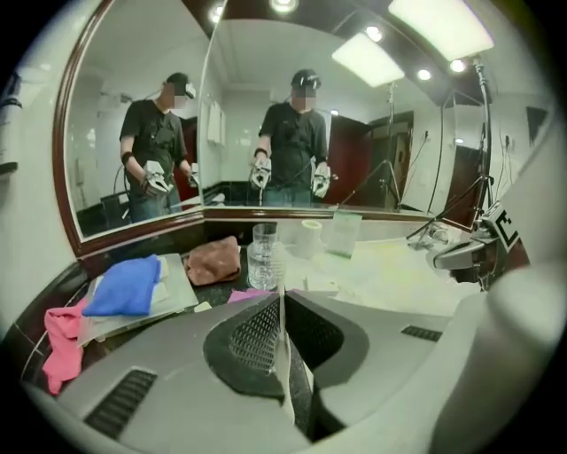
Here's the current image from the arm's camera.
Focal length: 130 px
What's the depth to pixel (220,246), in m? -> 0.363 metres
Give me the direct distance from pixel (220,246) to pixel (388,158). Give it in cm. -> 114.8 centimetres
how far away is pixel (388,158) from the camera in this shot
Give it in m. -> 0.746 metres
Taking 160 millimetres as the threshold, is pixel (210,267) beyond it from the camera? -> yes
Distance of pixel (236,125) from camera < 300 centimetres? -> yes
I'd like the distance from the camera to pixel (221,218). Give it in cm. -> 39.3 centimetres
